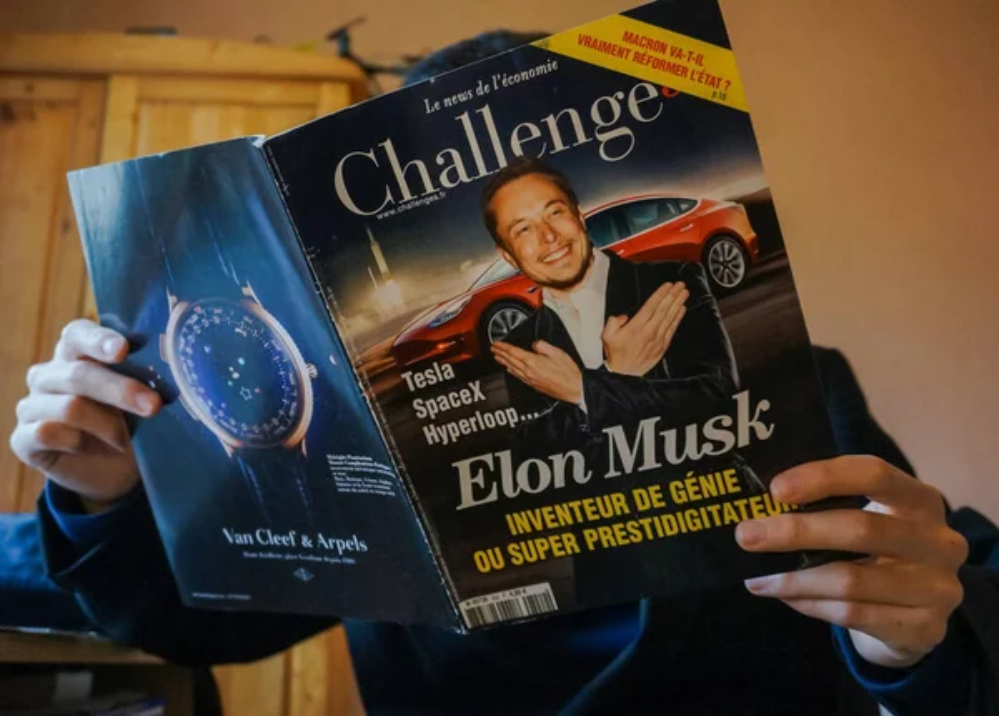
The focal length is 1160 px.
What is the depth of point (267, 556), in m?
0.665
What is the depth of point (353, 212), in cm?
55.9
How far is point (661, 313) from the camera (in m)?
0.531
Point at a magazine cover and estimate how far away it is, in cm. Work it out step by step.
Location: (247, 395)
Edges: (140, 159), (350, 615)
Apparent size = √((350 − 140)² + (615 − 159)²) = 502 px
Real size ≈ 27.3 cm
Depth = focal length × real size / apparent size = 1160 × 27.3 / 502 = 63.1 cm
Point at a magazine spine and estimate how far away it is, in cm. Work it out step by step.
Location: (368, 398)
Edges: (262, 145), (462, 628)
Apparent size = √((462 − 262)² + (628 − 145)²) = 523 px
Real size ≈ 25.7 cm
Depth = focal length × real size / apparent size = 1160 × 25.7 / 523 = 57.0 cm
